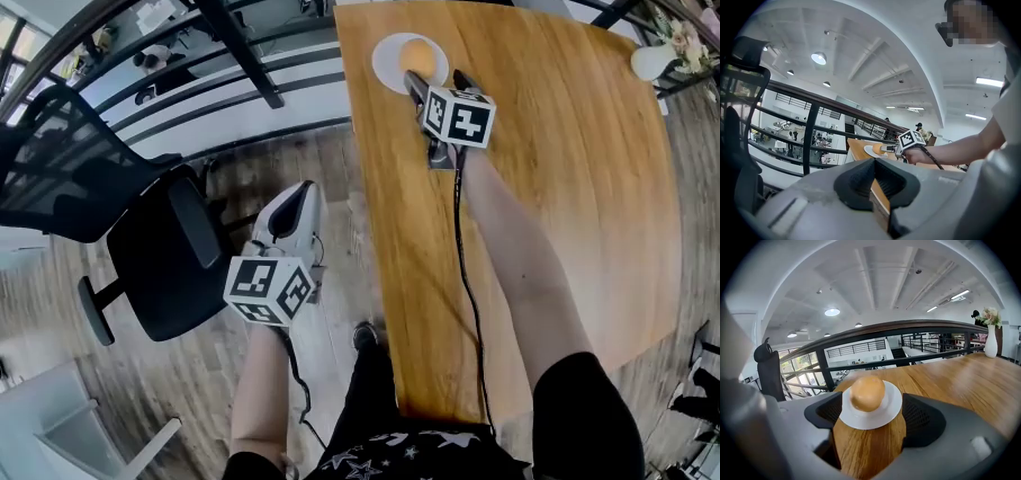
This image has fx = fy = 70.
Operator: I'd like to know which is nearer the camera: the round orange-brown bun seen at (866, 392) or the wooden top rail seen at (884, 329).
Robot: round orange-brown bun
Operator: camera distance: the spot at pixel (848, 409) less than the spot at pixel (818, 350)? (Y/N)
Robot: Y.
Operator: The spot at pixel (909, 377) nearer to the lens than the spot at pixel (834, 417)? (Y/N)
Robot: N.
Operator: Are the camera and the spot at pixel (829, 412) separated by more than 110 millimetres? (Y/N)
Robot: N.
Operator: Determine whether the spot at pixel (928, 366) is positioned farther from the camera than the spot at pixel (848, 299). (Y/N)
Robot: N.
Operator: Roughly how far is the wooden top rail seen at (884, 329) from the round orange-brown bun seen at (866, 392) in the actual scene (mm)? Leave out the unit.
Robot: 347
